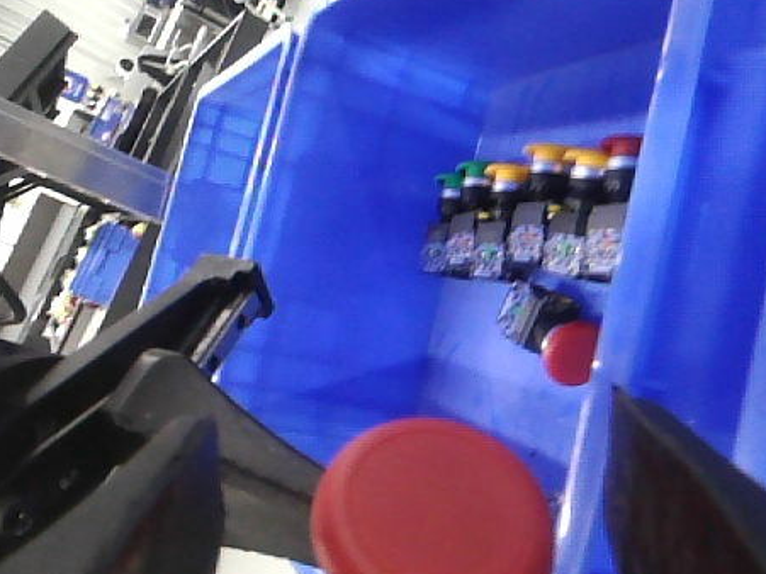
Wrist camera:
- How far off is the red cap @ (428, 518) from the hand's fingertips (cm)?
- 1.3cm in a straight line.
